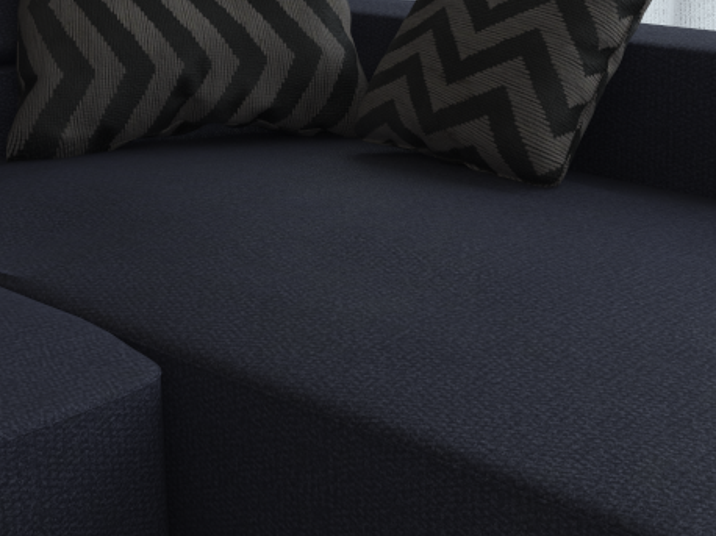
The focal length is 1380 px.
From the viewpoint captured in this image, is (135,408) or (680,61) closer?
(135,408)

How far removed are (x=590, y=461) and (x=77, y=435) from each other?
0.48 meters

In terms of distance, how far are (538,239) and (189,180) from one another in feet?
1.74

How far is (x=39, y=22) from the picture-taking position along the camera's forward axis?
6.95ft

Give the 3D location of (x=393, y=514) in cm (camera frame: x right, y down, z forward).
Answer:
(3, 21, 124)

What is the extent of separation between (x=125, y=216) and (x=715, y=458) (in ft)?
2.93

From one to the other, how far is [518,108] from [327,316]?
56 centimetres

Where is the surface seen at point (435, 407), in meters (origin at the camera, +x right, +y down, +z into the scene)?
(0.07, 0.12, 1.24)

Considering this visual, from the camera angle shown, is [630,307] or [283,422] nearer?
[283,422]

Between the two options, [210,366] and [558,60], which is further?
[558,60]

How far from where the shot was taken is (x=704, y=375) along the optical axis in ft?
4.11

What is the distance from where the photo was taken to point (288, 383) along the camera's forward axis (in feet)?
4.32

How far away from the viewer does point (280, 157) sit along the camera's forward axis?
2.07 metres

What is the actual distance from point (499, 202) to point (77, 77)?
28.0 inches

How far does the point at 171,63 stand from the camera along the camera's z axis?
6.89ft

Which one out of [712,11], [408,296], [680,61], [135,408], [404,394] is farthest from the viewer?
[712,11]

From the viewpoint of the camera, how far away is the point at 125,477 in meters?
1.37

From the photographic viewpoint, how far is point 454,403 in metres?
1.24

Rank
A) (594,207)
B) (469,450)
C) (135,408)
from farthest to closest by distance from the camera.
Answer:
(594,207)
(135,408)
(469,450)

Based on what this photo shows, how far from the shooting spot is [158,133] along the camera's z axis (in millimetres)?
2174

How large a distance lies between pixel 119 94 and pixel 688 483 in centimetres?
125

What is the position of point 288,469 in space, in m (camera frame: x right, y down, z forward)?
(-0.06, 0.19, 1.33)

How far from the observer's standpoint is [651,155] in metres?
1.95
